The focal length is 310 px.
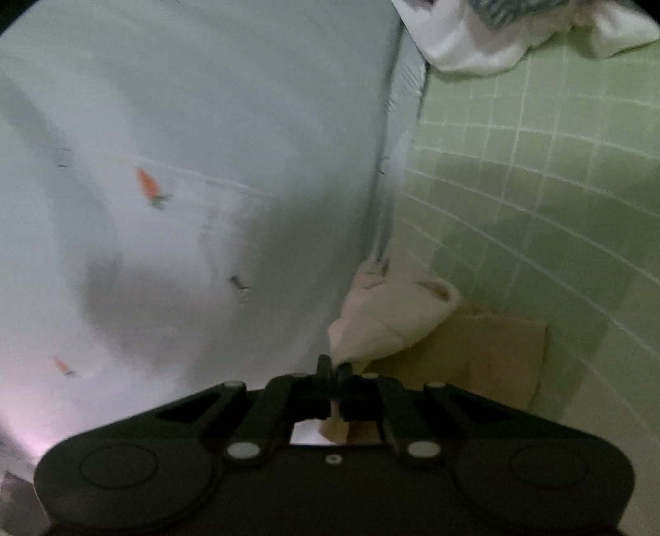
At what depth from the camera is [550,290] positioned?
0.176 meters

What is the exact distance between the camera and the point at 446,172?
0.304 m

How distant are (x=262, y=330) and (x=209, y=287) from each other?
133 mm

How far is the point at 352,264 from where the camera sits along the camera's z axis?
1.840 ft

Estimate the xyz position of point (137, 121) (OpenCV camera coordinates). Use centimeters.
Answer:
(-25.3, -21.1, 29.2)

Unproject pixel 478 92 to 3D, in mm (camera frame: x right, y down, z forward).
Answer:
(141, -194, 240)

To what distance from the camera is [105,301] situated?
412mm

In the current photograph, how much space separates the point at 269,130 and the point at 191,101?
131 mm

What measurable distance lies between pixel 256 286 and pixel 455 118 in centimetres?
39.2

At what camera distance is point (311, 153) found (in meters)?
0.452

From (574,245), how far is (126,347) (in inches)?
25.00

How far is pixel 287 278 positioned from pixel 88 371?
464 mm

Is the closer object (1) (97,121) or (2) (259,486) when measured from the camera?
(2) (259,486)

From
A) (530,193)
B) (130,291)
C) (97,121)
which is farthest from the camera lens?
(130,291)

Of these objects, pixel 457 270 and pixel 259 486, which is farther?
pixel 457 270

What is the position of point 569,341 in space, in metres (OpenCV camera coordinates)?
(0.150, 0.035, 0.157)

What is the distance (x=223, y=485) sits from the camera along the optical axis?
44 millimetres

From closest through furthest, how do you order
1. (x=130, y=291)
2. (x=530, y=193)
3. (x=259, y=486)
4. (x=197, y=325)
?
1. (x=259, y=486)
2. (x=530, y=193)
3. (x=130, y=291)
4. (x=197, y=325)

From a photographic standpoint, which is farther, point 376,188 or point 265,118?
point 376,188

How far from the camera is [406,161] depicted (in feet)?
1.274

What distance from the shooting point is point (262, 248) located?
485 millimetres

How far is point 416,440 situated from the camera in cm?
5.8

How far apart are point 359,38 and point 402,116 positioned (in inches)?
6.59
